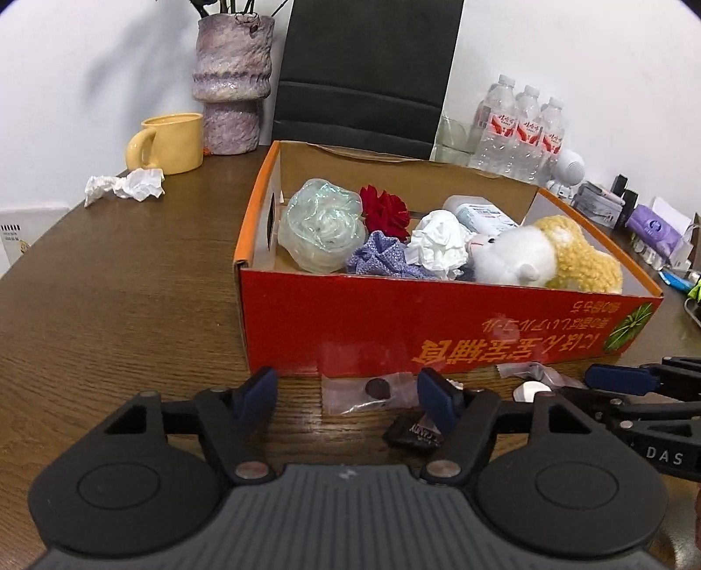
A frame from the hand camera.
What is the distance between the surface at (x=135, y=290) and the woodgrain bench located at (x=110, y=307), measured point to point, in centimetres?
Estimated: 2.4 centimetres.
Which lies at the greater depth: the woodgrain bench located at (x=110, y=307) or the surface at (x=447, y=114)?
The surface at (x=447, y=114) is deeper.
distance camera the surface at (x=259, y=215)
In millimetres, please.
165 millimetres.
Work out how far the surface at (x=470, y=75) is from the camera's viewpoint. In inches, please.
It's about 19.4 inches away.
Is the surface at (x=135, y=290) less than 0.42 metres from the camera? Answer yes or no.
Yes
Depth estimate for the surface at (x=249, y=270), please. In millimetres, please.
It's 123 millimetres away.
